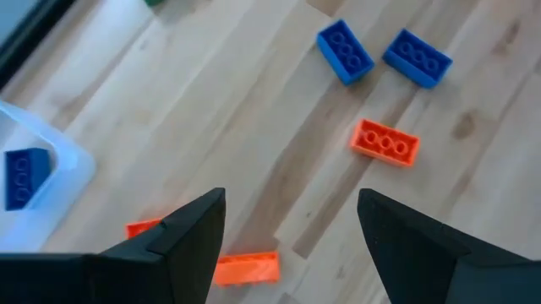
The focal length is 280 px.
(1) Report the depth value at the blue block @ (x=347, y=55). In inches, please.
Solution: 11.7 in.
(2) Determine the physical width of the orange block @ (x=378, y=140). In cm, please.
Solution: 3.4 cm.
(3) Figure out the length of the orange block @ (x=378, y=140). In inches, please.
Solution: 2.6 in.
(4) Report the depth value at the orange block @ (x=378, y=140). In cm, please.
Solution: 28.6 cm.
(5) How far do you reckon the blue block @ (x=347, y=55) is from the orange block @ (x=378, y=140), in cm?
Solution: 9.9 cm.
